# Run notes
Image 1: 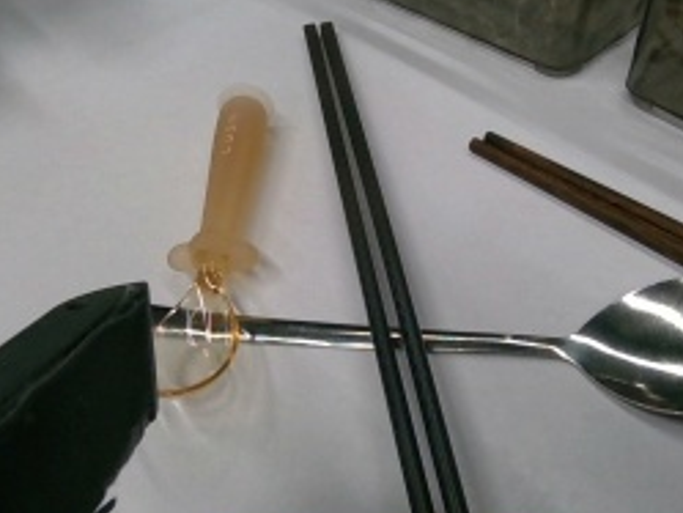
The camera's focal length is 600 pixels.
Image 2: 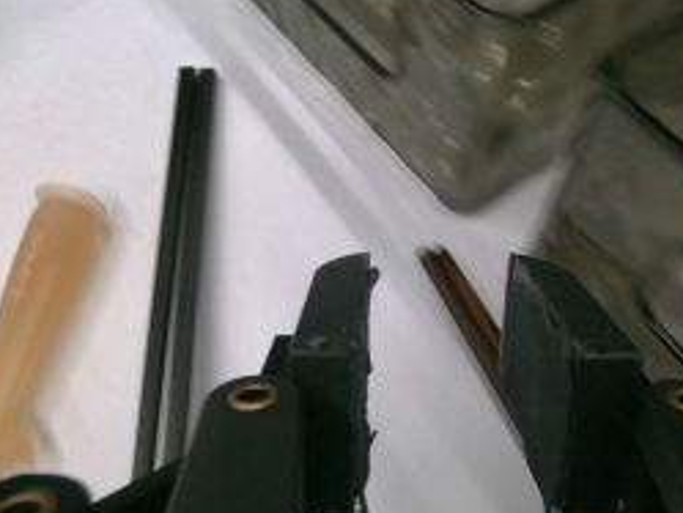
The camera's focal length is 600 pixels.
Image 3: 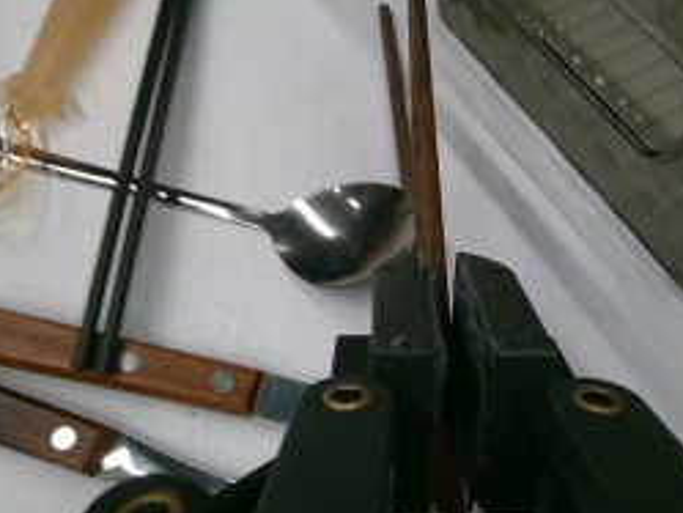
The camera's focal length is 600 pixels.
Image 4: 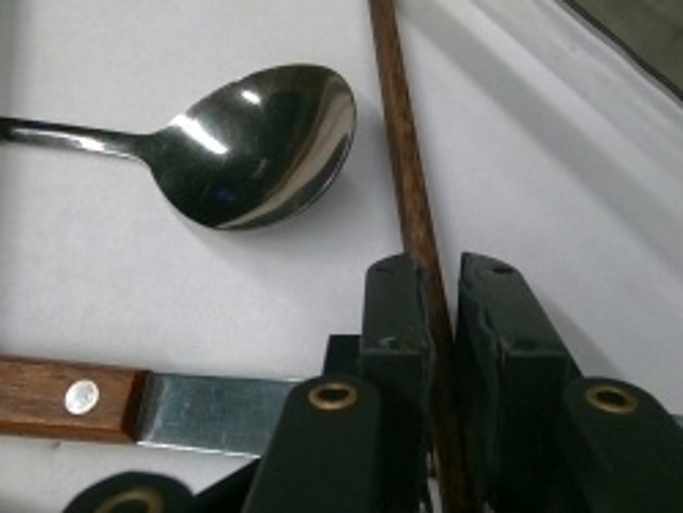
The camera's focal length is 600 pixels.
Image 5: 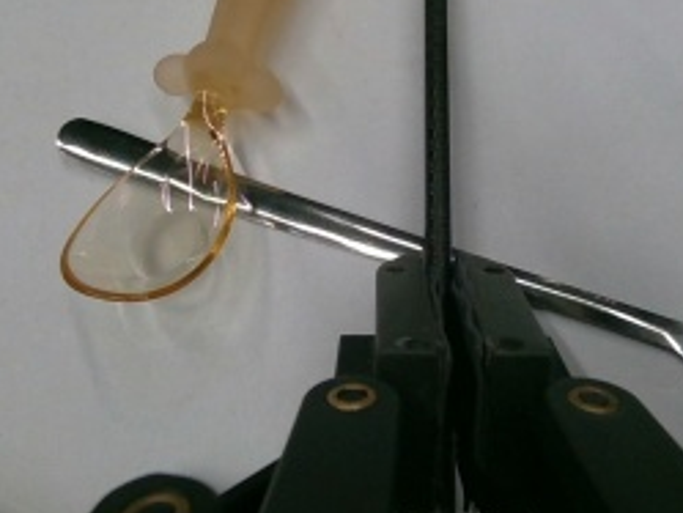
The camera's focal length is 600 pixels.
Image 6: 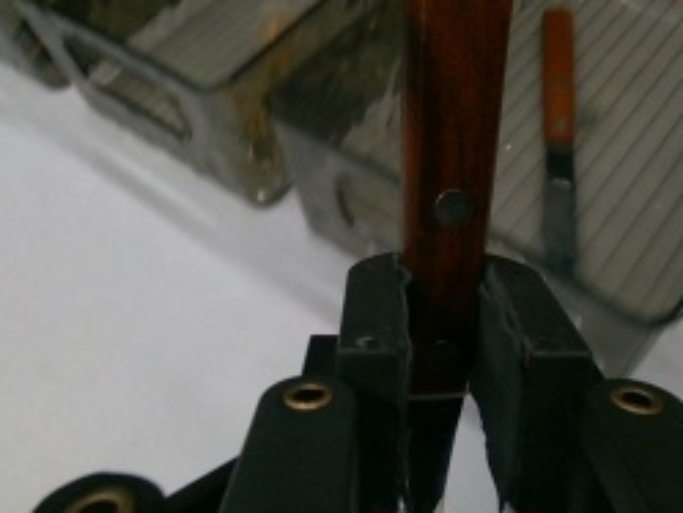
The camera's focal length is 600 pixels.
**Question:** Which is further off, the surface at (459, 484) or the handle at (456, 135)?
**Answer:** The surface at (459, 484)

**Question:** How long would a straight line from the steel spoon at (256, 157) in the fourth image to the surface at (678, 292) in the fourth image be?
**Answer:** 8.5 cm

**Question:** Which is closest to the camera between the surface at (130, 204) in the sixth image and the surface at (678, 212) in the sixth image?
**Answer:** The surface at (678, 212) in the sixth image

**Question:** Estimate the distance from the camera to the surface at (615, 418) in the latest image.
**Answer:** 6.3 cm

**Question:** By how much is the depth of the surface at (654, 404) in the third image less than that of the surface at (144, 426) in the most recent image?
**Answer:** 8.0 cm

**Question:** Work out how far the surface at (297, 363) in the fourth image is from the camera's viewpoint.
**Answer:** 11.3 cm

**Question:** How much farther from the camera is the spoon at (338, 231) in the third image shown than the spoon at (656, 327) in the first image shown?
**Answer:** 3.6 cm

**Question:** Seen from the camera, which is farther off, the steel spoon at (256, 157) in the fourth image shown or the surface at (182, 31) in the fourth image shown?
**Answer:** The surface at (182, 31) in the fourth image shown

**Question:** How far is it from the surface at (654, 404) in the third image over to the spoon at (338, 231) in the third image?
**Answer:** 10.1 cm

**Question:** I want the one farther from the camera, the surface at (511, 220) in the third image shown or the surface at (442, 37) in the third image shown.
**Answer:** The surface at (442, 37) in the third image shown

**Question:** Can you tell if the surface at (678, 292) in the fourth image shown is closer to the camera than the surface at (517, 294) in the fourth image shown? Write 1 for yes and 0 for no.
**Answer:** 0

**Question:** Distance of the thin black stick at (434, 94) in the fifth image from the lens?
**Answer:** 12.8 cm

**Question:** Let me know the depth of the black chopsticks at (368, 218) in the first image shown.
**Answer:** 19.1 cm

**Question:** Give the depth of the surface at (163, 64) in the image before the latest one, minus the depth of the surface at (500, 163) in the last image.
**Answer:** -15.1 cm

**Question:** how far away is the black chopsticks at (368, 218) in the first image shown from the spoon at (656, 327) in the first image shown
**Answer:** 9.0 cm

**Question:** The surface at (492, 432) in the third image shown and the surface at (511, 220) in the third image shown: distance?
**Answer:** 12.7 cm

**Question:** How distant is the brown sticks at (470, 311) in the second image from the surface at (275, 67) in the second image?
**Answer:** 12.1 cm

